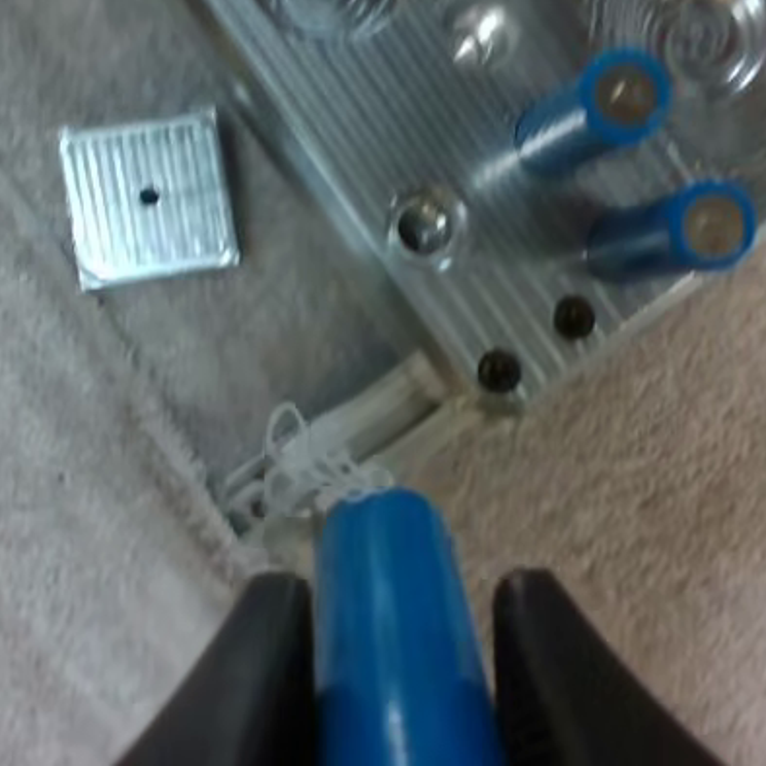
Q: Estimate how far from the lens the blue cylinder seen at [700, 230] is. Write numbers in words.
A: twenty-three centimetres
